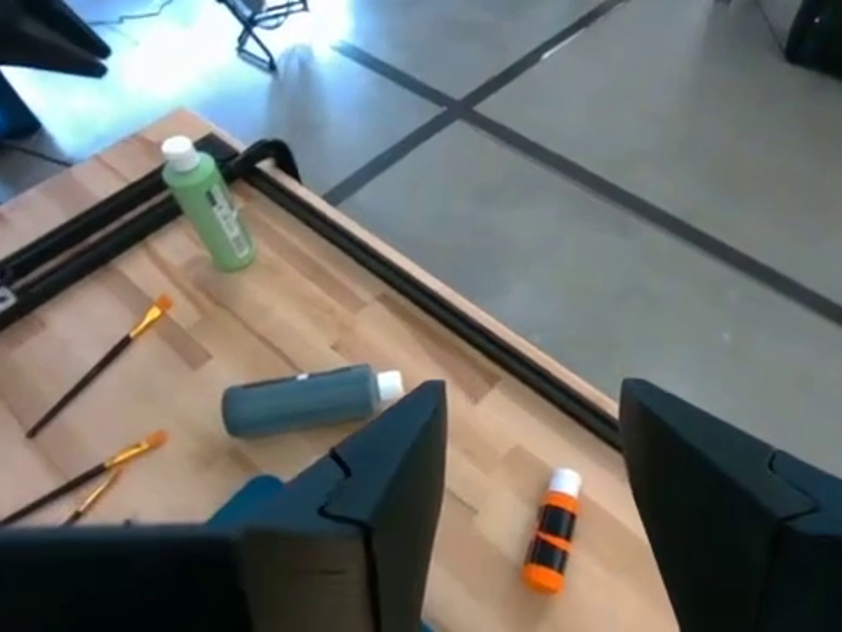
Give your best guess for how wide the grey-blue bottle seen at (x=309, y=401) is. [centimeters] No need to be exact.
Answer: Side to side, the width of the grey-blue bottle seen at (x=309, y=401) is about 5 centimeters.
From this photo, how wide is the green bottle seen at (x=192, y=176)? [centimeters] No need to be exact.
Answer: The green bottle seen at (x=192, y=176) measures 5 centimeters across.
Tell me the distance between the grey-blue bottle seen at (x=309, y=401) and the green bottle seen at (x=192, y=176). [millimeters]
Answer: Measured in 3D, the distance from the grey-blue bottle seen at (x=309, y=401) to the green bottle seen at (x=192, y=176) is 250 millimeters.
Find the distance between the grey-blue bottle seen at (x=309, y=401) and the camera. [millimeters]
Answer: The camera sees the grey-blue bottle seen at (x=309, y=401) at a depth of 522 millimeters.
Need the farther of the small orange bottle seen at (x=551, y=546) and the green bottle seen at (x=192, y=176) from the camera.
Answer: As for the small orange bottle seen at (x=551, y=546) and the green bottle seen at (x=192, y=176), the farther away is the green bottle.
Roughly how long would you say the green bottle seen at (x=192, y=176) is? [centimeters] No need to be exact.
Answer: The longest side of the green bottle seen at (x=192, y=176) is approximately 16 centimeters.
